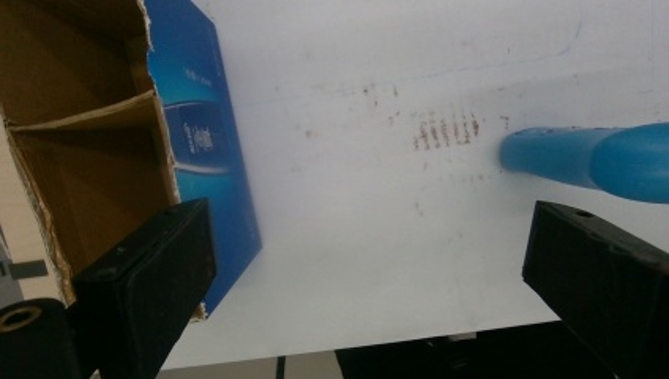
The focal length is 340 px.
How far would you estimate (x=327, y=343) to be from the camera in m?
0.41

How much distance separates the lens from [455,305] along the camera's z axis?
40.3cm

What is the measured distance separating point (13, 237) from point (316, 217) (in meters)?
0.37

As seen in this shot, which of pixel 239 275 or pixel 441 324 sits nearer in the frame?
pixel 239 275

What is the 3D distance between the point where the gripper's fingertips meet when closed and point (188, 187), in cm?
16.0

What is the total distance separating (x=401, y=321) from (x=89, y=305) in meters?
0.39

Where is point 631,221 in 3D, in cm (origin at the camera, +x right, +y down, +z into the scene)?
(33.6, 3.6, 38.5)

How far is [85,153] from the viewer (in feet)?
0.88

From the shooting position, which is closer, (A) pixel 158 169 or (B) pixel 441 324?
(A) pixel 158 169

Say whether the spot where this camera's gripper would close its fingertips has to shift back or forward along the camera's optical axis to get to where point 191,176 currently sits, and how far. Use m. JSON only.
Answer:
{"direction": "forward", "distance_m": 0.125}

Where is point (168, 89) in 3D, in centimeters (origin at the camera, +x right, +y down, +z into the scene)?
(-10.9, -6.6, 22.2)

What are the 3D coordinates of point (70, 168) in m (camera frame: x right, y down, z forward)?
(-0.197, -0.016, 0.252)

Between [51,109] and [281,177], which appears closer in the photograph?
[51,109]

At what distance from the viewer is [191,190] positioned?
23.5 centimetres

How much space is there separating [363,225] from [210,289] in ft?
0.63

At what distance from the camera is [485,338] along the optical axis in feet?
2.11

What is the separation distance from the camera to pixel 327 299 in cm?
40.3

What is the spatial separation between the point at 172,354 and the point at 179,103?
33.2cm

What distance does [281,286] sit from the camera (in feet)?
1.32

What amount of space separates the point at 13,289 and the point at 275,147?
15.21 inches

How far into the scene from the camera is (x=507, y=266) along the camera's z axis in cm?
39.5

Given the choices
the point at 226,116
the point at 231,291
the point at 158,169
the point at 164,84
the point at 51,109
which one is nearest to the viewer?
the point at 164,84

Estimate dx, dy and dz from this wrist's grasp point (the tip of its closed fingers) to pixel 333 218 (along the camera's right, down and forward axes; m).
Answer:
(-0.011, 0.025, 0.274)

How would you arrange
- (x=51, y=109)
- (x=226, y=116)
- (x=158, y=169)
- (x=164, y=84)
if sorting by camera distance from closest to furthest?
1. (x=164, y=84)
2. (x=51, y=109)
3. (x=226, y=116)
4. (x=158, y=169)

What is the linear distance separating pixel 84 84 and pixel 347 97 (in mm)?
239

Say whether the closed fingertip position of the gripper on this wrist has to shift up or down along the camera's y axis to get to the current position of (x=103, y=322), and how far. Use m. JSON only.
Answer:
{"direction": "down", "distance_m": 0.016}

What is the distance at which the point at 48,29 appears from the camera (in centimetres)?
25.7
